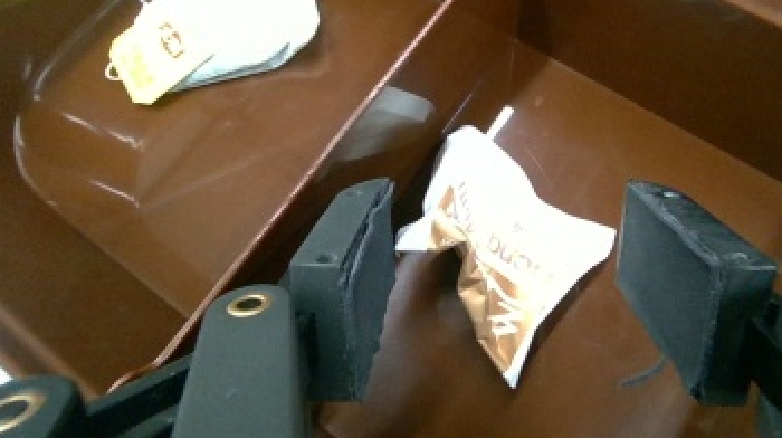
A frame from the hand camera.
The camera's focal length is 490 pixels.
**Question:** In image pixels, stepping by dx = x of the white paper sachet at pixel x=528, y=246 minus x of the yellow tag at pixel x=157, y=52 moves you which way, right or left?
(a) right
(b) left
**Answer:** a

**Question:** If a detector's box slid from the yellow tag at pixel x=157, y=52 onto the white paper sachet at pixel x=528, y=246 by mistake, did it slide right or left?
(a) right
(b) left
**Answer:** a

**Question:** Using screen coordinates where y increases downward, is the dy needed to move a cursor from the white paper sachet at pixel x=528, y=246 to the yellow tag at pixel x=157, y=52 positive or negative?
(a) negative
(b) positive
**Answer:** a

